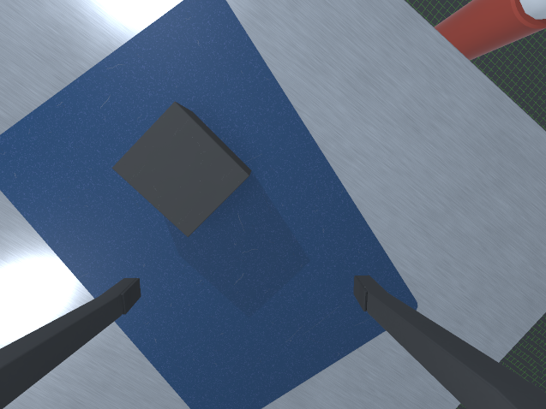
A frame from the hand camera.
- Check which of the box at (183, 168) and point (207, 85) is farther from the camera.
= point (207, 85)
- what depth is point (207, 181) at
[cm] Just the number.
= 35.5
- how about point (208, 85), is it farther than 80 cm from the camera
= No
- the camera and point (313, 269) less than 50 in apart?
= Yes
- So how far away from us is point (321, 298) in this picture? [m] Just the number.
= 0.492
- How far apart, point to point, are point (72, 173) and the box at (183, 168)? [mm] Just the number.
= 204
